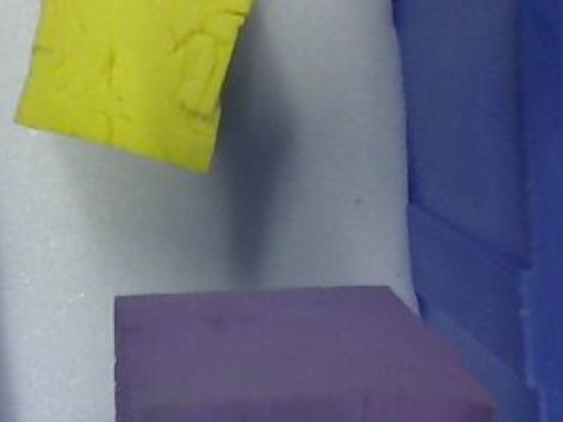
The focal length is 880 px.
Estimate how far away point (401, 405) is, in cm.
13.7
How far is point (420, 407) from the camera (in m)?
0.14
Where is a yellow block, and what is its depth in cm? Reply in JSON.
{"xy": [147, 6], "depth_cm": 24.4}
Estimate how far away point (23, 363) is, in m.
0.32
